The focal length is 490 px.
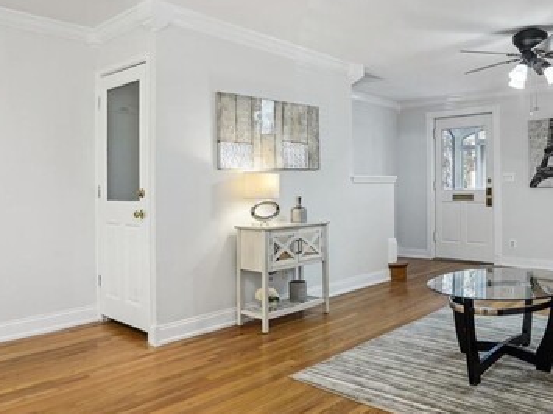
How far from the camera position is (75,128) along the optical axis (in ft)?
13.7

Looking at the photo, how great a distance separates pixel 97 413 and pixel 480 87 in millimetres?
5686

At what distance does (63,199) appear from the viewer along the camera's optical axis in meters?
4.13

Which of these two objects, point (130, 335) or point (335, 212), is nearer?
point (130, 335)

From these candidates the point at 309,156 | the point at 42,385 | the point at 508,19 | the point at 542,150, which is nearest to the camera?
the point at 42,385

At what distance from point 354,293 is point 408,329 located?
1355mm

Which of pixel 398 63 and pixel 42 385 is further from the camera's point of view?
pixel 398 63

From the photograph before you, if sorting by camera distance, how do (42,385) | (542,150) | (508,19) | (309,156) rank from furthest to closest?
(542,150)
(309,156)
(508,19)
(42,385)

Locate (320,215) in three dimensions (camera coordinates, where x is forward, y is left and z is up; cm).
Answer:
(490, -44, -8)

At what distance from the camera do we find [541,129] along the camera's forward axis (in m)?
6.12

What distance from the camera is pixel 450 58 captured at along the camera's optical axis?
4873 mm

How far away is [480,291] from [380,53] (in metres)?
2.81

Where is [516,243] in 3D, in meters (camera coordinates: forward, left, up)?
(6.41, -3.21, -0.48)

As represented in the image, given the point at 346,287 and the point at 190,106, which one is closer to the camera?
the point at 190,106

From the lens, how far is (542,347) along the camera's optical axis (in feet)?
9.36

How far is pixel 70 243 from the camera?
4.19 meters

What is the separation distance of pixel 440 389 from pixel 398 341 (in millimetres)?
835

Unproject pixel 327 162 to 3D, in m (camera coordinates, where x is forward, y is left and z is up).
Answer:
(4.98, -0.53, 0.46)

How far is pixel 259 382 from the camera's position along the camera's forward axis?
294 centimetres

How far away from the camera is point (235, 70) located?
4.12 meters

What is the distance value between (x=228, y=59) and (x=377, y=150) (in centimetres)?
372

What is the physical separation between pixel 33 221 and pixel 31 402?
161 cm

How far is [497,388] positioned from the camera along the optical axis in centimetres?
269
